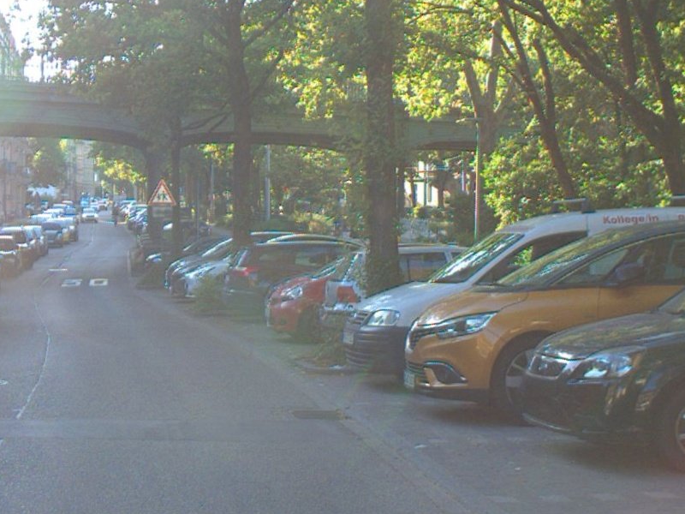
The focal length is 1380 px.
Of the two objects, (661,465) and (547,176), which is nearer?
(661,465)

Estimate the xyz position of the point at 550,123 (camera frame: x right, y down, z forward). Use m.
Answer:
(5.49, -3.37, 37.67)

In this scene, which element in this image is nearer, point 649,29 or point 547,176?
point 649,29

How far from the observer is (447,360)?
1189cm

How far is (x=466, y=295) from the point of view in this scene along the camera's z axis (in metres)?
12.5

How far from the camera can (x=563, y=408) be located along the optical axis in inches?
385

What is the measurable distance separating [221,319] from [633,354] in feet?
60.5

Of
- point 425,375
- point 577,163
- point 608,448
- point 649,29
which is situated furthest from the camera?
point 577,163

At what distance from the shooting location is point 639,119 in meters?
29.1

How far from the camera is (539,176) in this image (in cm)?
4061

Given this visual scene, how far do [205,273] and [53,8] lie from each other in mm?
7168

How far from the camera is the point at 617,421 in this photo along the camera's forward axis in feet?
30.7

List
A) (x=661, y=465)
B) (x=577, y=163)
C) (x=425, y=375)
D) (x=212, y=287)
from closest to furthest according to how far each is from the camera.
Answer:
1. (x=661, y=465)
2. (x=425, y=375)
3. (x=212, y=287)
4. (x=577, y=163)

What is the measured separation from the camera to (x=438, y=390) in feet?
39.1

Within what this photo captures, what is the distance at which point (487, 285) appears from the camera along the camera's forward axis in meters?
12.5

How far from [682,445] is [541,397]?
1160 mm

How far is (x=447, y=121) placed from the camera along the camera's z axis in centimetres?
6309

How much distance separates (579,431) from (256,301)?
17.4 m

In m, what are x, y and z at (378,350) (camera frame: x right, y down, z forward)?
(0.36, 0.92, 14.44)

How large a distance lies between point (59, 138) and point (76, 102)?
11.7m

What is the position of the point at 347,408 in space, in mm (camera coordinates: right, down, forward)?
(35, 1363, 13222)

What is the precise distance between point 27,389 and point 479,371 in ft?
15.9
